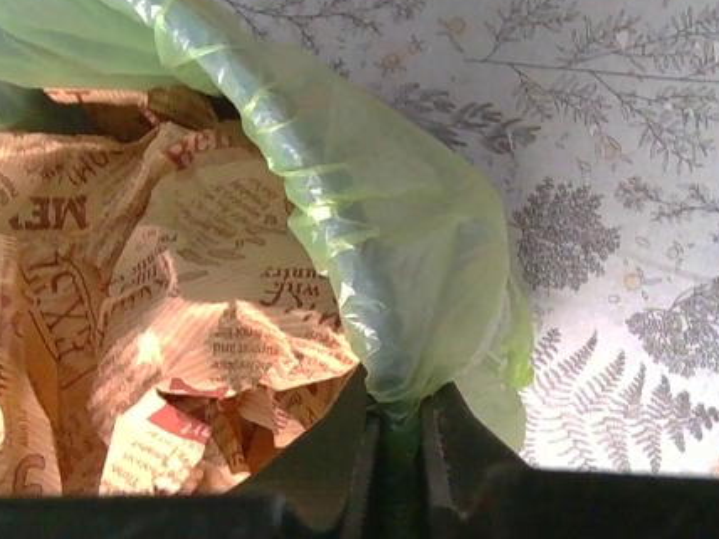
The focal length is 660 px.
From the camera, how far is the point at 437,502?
0.069 metres

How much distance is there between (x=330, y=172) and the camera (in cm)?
11.1

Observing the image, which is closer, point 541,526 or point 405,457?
point 541,526

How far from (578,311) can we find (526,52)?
145mm

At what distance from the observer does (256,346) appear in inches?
5.61

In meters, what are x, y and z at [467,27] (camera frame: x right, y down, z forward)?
(0.060, -0.132, 0.359)

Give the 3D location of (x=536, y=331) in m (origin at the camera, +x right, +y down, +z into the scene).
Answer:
(0.103, 0.036, 0.375)

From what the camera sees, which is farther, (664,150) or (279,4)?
(279,4)

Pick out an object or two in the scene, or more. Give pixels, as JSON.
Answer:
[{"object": "film", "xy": [360, 217]}]

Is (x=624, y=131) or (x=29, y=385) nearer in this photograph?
(x=29, y=385)

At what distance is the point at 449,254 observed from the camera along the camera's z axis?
0.419 ft

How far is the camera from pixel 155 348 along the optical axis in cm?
15.0

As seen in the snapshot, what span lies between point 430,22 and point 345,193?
287 millimetres

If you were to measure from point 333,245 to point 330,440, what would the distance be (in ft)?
0.105

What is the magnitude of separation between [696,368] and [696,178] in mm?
103

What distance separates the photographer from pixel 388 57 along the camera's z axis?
14.92 inches

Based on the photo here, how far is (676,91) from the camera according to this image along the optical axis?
32.7cm

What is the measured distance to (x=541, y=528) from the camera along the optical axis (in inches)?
1.46
